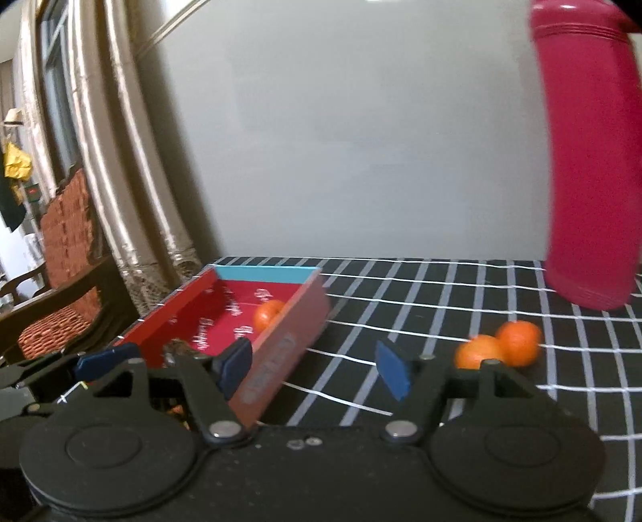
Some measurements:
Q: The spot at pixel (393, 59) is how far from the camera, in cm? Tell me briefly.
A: The spot at pixel (393, 59) appears at a camera distance of 30.8 centimetres.
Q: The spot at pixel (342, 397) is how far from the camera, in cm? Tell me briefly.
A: The spot at pixel (342, 397) appears at a camera distance of 23.1 centimetres.
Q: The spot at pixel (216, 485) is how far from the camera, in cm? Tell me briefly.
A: The spot at pixel (216, 485) appears at a camera distance of 4.0 centimetres.
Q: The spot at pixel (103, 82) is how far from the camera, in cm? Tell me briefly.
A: The spot at pixel (103, 82) appears at a camera distance of 43.8 centimetres.
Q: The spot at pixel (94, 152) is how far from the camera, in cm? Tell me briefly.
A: The spot at pixel (94, 152) appears at a camera distance of 48.9 centimetres.
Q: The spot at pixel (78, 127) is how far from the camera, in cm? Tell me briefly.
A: The spot at pixel (78, 127) appears at a camera distance of 47.2 centimetres.
